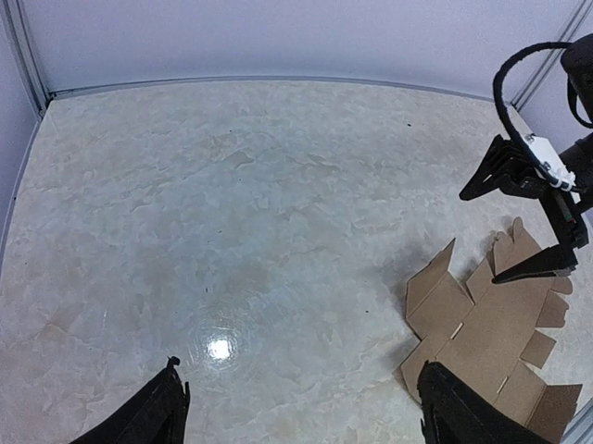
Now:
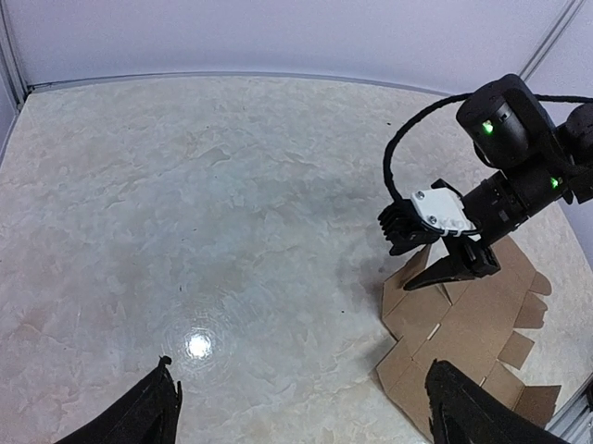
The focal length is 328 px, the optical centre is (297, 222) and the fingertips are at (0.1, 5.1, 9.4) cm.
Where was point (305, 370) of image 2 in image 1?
[330, 369]
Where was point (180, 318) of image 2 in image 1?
[206, 319]
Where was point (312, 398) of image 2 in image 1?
[337, 397]
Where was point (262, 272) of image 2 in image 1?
[287, 273]
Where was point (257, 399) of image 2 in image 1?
[282, 398]
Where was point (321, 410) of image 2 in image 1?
[346, 409]
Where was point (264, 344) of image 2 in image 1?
[289, 344]
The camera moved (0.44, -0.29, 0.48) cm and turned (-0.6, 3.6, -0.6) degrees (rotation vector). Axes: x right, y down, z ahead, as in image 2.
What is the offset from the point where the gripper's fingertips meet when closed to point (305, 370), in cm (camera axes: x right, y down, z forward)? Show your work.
In image 1: (330, 369)
Lens distortion: small
With the camera's turn undone = (330, 369) rotated by (0.6, -3.6, 0.6) degrees = (308, 365)
Shift in y = 365 - 370 = -5 px, too small to triangulate
Estimated depth ~ 31.5 cm
Right of the camera ~ 0.8 cm
Down from the camera ~ 15.3 cm
Offset = (right, down, depth) - fingertips = (0.8, 15.3, 31.5) - (0.1, 5.1, 9.4) = (0.7, 10.2, 22.1) cm
Would closing now pinch that exact spot? no
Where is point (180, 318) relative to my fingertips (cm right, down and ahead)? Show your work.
In image 1: (206, 319)
Lens distortion: small
With the camera's turn undone = (206, 319) rotated by (0.6, -3.6, 0.6) degrees = (183, 316)
Shift in x = 183 - 180 = 3 px, too small to triangulate
Estimated depth ~ 31.1 cm
Right of the camera ~ -12.0 cm
Down from the camera ~ 9.8 cm
Offset = (right, down, depth) - fingertips = (-12.0, 9.8, 31.1) - (0.1, 5.1, 9.4) = (-12.1, 4.7, 21.7) cm
Would closing now pinch that exact spot? no
